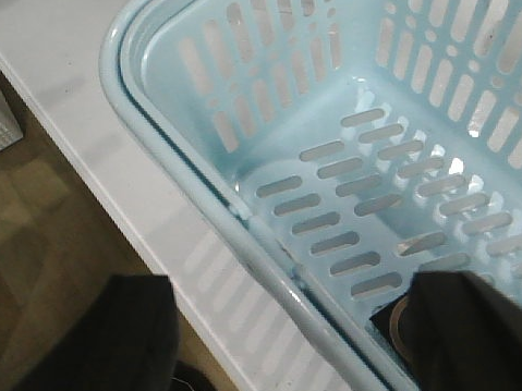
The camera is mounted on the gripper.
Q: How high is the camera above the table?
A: The camera is at 40.3 cm.
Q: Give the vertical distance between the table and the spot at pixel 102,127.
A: It's 0.0 cm up.
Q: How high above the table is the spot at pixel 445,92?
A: Its height is 5.0 cm.
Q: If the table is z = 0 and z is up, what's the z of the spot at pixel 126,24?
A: Its height is 18.7 cm.
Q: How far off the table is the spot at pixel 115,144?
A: It's 0.0 cm up.
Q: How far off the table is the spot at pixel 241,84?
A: Its height is 9.0 cm.
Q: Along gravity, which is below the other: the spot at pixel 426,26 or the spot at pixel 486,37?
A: The spot at pixel 426,26 is lower.
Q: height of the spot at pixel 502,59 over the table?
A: Its height is 11.2 cm.
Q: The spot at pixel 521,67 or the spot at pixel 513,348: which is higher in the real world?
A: It's the spot at pixel 513,348.
